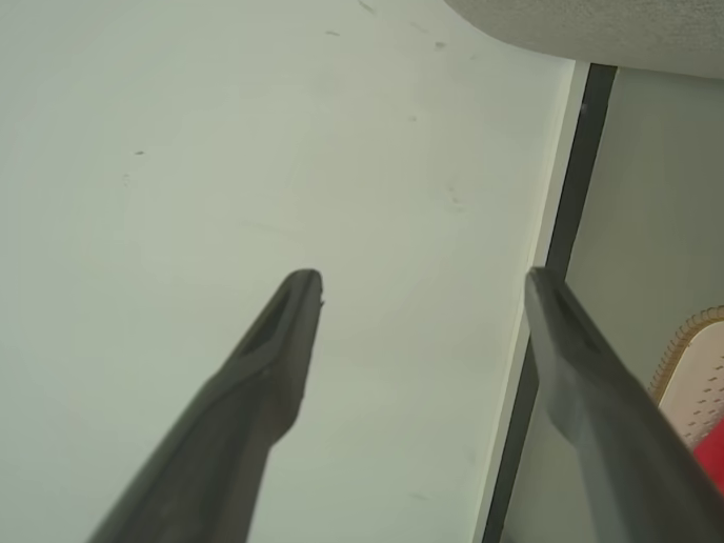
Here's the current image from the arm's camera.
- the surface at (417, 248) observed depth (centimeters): 70.4
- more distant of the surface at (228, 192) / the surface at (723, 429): surface at (228, 192)
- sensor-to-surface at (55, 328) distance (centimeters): 69.6
